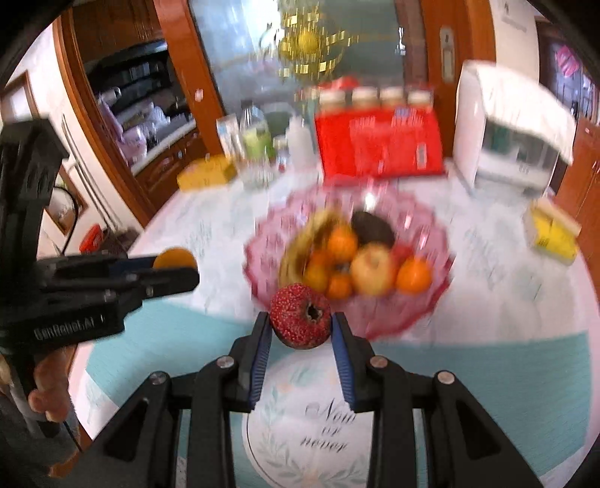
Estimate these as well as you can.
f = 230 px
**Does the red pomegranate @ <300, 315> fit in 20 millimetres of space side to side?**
nope

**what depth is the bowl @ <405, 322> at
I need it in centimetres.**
20.1 centimetres

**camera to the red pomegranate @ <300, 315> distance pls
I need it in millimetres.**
110 millimetres

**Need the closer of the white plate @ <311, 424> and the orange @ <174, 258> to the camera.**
the orange

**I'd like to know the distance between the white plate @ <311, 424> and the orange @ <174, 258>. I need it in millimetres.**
223 millimetres

